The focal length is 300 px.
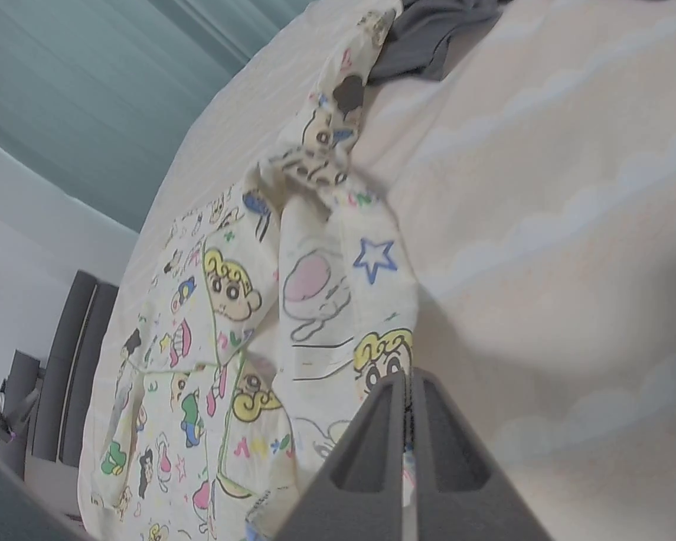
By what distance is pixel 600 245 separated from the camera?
0.302 ft

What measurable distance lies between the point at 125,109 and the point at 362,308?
1.95 meters

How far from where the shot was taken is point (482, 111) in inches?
6.01

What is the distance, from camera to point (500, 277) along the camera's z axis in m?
0.12

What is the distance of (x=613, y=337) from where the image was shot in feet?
0.27

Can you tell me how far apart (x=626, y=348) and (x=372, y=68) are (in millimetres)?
270

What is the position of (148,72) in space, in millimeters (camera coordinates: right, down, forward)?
(-1007, -923, 1243)

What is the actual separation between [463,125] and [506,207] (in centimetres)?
6.8

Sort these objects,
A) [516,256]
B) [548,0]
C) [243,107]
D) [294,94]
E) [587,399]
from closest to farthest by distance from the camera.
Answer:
[587,399] → [516,256] → [548,0] → [294,94] → [243,107]

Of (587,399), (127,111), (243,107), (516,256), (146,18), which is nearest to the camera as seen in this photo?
(587,399)

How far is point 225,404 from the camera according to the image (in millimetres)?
213

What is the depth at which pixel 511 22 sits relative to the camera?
0.16 metres

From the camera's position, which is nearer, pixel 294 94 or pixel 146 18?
pixel 294 94

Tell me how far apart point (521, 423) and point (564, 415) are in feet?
0.05

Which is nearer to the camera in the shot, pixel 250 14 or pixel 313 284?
pixel 313 284

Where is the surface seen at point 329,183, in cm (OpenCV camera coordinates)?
(-0.6, -5.2, 18.0)

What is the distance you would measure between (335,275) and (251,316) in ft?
0.23

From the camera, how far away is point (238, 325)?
19.7 cm

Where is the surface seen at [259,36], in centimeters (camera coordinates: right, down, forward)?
(-40.4, -102.3, 113.4)

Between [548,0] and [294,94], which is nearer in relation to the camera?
[548,0]

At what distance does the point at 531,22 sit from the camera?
0.477 ft

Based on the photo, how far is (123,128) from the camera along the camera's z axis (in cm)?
150.7

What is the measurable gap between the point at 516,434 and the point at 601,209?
0.315 ft
